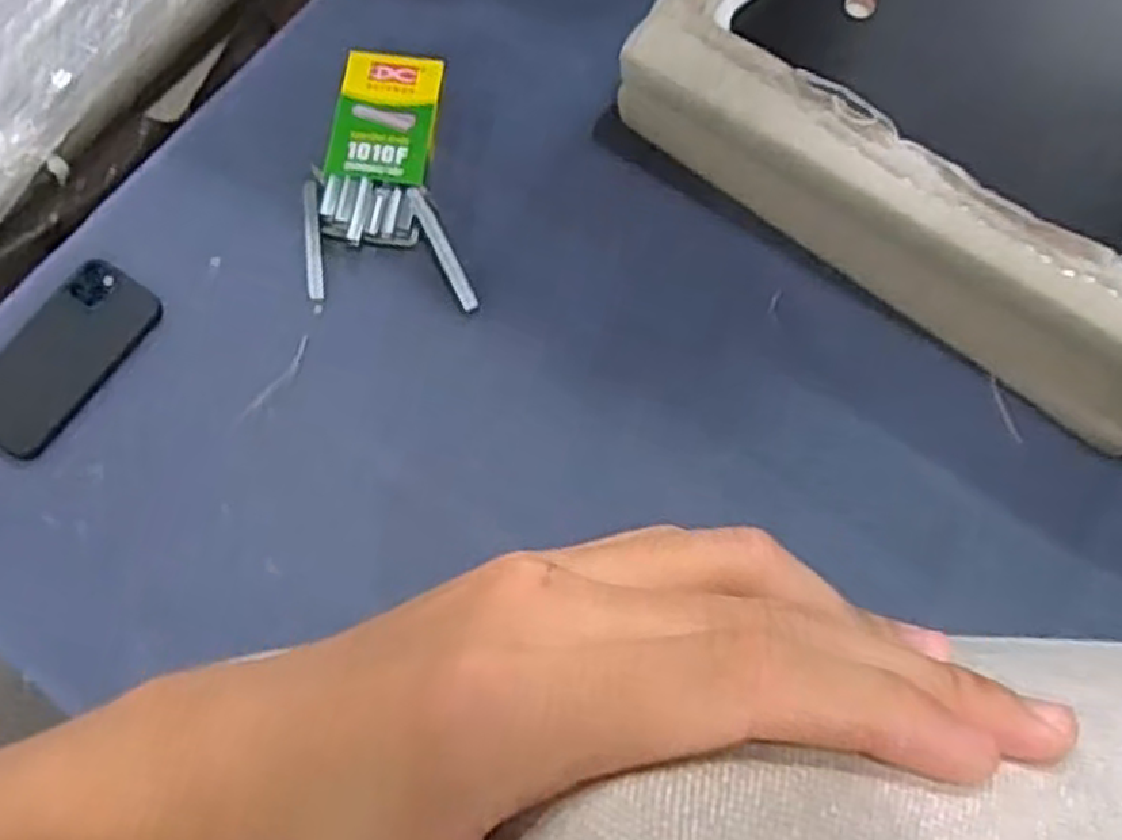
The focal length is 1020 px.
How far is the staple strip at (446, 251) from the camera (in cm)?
76.3
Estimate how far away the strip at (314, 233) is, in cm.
76.6
